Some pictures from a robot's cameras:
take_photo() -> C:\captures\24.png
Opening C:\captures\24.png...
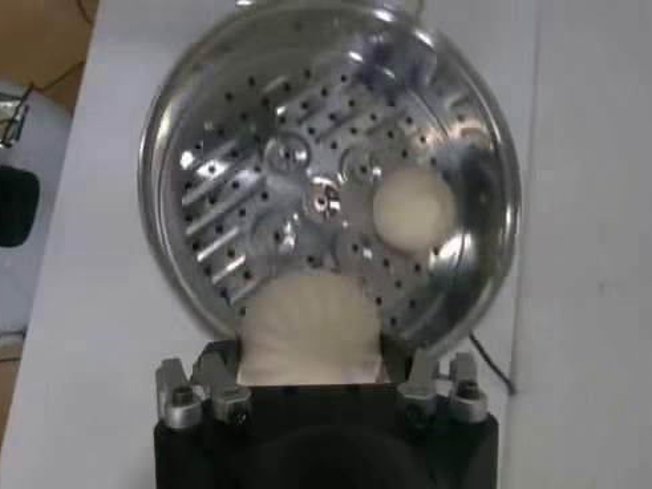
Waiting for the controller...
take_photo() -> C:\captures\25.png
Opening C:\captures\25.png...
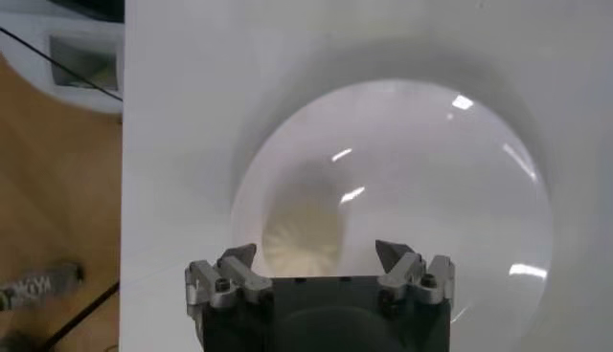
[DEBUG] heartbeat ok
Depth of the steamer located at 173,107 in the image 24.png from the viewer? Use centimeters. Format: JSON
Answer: {"estimate_cm": 32.8}
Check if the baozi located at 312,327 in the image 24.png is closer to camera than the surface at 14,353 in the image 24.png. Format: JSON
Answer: {"estimate": true}
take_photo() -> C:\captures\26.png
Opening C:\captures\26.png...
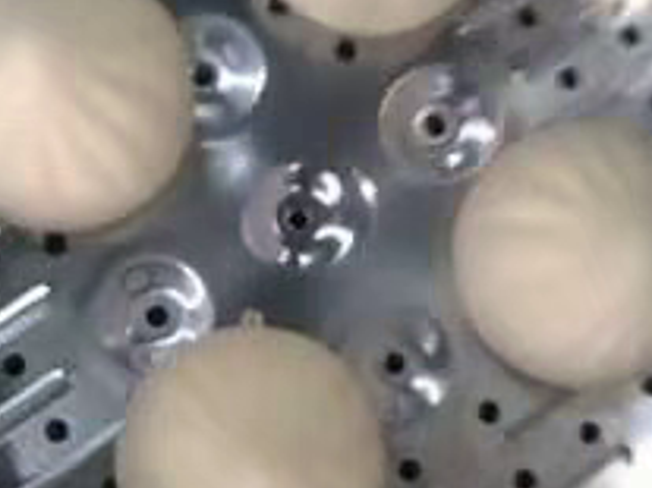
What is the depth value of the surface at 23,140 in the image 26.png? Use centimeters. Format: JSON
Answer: {"estimate_cm": 26.8}
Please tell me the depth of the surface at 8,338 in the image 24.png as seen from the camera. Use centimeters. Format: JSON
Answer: {"estimate_cm": 91.5}
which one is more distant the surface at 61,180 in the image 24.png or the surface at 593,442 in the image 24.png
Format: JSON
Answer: {"estimate": "surface at 593,442 in the image 24.png"}
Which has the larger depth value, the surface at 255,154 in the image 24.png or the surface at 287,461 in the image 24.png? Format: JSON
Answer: {"estimate": "surface at 255,154 in the image 24.png"}
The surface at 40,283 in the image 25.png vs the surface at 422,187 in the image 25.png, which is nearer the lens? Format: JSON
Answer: {"estimate": "surface at 422,187 in the image 25.png"}
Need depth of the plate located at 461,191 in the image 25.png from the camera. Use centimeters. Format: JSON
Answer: {"estimate_cm": 32.3}
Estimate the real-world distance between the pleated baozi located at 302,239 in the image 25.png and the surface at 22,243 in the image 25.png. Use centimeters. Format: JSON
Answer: {"estimate_cm": 125.8}
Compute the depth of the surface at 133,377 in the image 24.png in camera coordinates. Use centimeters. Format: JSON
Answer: {"estimate_cm": 48.2}
